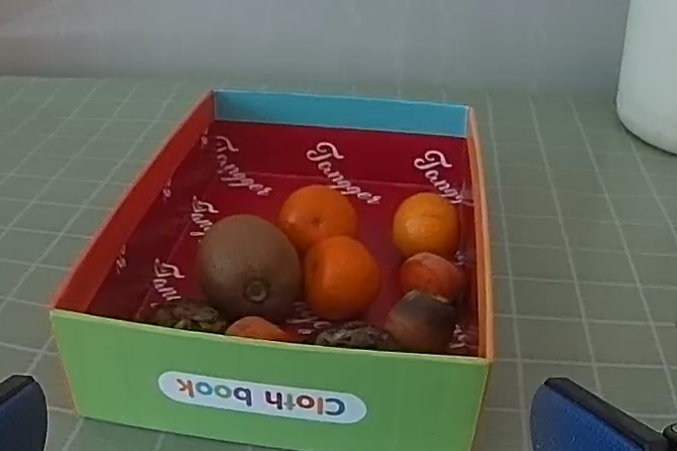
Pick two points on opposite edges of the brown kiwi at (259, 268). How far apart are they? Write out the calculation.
Actual size ≈ 4.8 cm
Opposite edges: (196, 268), (302, 268)
Size in the image = 302 − 196 = 106 px
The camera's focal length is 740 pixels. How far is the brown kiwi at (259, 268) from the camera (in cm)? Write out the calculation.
Distance from the camera = focal length × actual size ÷ size in the image = 740 × 4.8 ÷ 106 = 33.5 cm
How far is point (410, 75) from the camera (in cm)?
64.8
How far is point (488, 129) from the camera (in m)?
0.547
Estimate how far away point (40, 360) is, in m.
0.330
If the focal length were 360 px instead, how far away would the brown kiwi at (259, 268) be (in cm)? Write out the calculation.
Distance from the camera = focal length × actual size ÷ size in the image = 360 × 4.8 ÷ 106 = 16.3 cm
